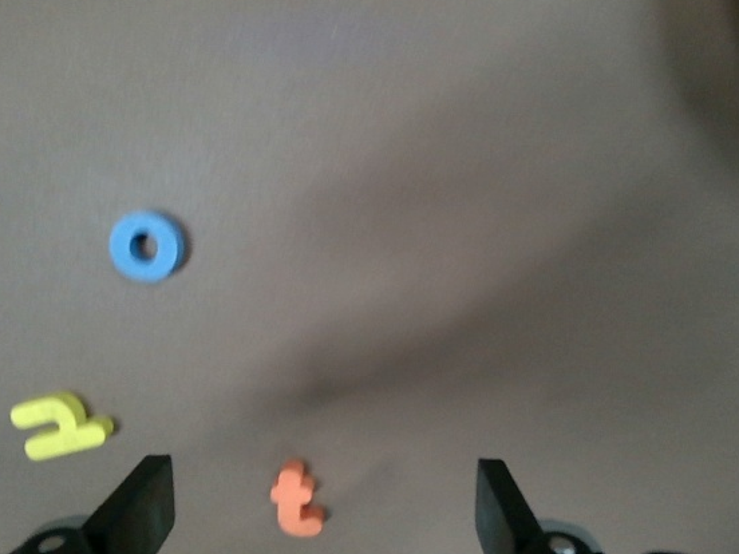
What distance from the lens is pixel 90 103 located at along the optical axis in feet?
0.60

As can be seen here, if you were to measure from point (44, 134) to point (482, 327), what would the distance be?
0.579ft

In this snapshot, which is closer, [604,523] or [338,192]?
[338,192]

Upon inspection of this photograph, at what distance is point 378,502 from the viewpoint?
21.3cm

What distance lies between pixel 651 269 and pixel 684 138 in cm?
4.8

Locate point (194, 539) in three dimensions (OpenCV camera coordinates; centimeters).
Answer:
(-7.5, 11.2, 21.8)

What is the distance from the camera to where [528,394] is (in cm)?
20.3

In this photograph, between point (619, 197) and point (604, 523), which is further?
point (604, 523)

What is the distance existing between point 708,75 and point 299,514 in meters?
0.22

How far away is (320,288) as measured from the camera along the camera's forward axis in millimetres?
196

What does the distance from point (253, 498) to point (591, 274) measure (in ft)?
0.53

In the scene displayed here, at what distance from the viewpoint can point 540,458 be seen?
208mm

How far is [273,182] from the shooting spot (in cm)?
18.8

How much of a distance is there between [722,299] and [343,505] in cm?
16.9

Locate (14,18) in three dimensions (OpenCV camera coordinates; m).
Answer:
(-0.124, -0.090, 0.178)

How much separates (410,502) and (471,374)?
61mm

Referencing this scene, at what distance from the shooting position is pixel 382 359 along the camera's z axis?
0.20 metres

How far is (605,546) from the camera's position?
0.22m

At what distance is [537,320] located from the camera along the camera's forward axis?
19.7 cm

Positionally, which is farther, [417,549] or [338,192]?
[417,549]

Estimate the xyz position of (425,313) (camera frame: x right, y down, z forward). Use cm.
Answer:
(2.1, 1.4, 19.7)
